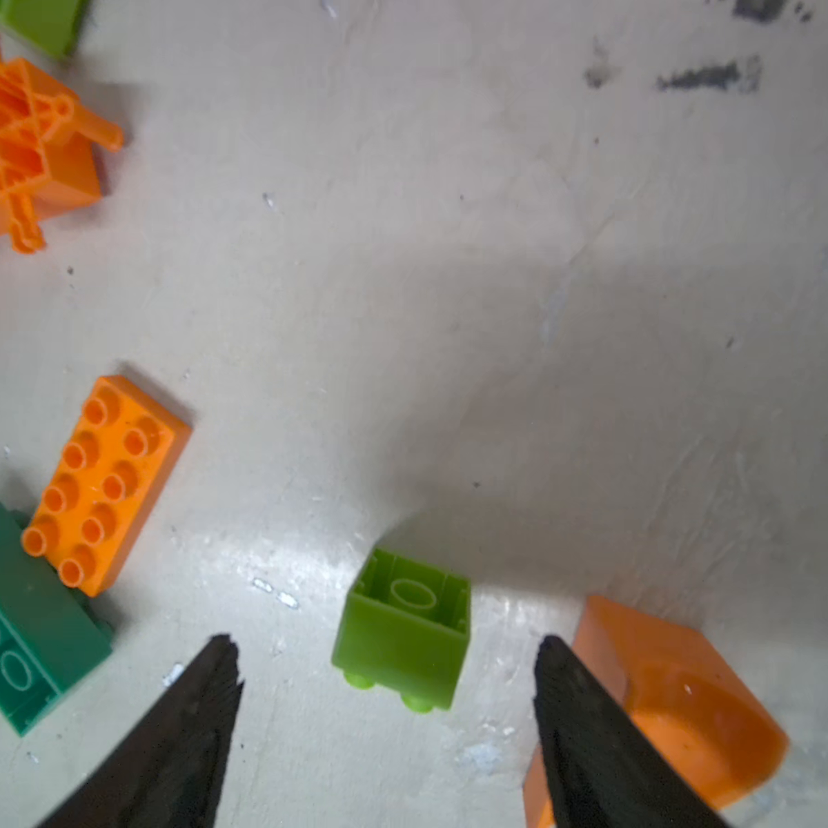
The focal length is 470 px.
For the orange lego at (125, 446) to get to the small square lime green lego at (405, 628), it must be dragged across the image to the right.
Sliding the small square lime green lego at (405, 628) over to the orange lego at (125, 446) would move it in the image in this vertical direction: up.
